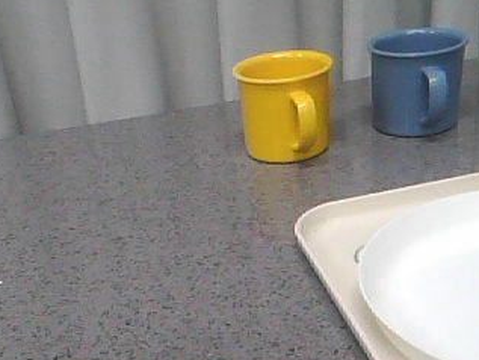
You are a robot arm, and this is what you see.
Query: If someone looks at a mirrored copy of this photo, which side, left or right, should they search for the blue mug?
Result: left
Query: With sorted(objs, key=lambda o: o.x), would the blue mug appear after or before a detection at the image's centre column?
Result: after
